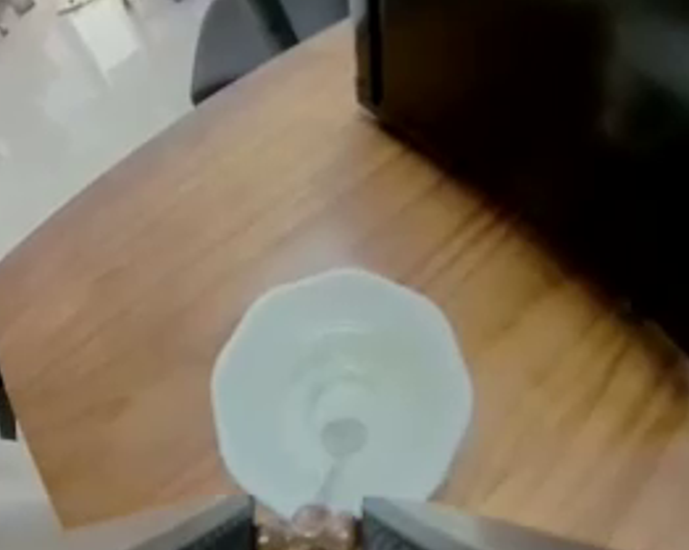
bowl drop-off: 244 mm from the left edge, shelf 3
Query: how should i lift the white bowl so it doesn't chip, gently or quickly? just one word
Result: gently
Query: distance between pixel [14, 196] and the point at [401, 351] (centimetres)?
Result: 208.7
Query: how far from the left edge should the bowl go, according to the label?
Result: it should go 244 mm from the left edge.
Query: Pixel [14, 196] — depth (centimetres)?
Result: 149.0
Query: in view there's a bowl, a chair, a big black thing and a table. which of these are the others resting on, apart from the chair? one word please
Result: table
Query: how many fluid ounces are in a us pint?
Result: there are 16 us fluid ounces in a us pint.
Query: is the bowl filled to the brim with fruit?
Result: no, it isn't
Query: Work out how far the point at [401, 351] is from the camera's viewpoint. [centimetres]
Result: 16.8
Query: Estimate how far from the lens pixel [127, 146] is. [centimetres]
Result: 153.0
